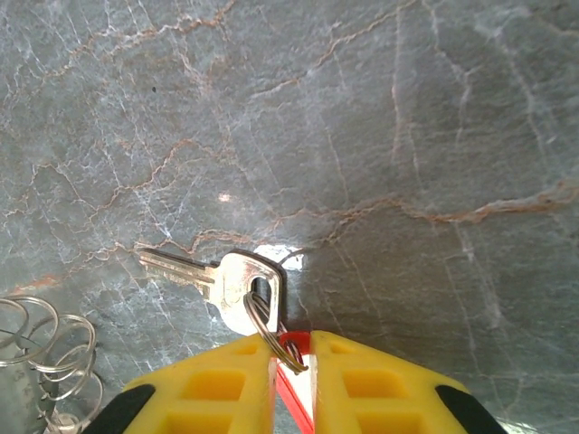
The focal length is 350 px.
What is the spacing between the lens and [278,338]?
9.6cm

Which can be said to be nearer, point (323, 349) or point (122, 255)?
point (323, 349)

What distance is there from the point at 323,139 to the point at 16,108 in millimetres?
113

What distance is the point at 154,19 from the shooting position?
8.6 cm

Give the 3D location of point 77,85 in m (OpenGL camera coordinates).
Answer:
(-0.065, 0.039, -0.105)

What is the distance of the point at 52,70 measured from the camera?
0.353ft

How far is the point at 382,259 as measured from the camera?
0.264 ft

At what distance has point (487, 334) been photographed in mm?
75

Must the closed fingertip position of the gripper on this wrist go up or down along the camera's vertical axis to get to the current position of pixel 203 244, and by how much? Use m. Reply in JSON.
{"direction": "up", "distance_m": 0.026}

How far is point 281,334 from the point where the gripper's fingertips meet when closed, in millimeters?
7

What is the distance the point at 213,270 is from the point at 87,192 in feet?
0.18

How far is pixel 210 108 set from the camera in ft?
0.29

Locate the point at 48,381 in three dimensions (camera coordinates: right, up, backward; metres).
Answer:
(-0.117, -0.080, -0.168)

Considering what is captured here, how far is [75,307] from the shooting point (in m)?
0.15

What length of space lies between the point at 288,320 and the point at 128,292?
6.5 cm

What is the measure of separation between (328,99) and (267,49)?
18 millimetres

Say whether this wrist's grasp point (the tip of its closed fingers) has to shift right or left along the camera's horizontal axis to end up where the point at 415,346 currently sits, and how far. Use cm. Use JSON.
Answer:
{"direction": "right", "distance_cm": 2.9}

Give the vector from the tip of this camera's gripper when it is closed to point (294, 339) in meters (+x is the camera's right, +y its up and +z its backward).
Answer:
(0.000, 0.001, -0.003)

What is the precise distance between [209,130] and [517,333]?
0.274 ft

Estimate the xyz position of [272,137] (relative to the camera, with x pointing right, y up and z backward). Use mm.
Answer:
(-5, 18, -82)

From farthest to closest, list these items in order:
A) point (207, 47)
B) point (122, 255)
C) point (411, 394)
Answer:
1. point (122, 255)
2. point (207, 47)
3. point (411, 394)

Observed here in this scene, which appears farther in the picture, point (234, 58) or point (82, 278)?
point (82, 278)

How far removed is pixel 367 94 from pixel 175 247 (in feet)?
0.24

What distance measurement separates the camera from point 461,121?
0.07 m

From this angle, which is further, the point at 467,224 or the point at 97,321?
the point at 97,321

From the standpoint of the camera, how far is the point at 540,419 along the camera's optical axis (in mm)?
76

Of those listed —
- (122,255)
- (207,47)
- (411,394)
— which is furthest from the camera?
(122,255)
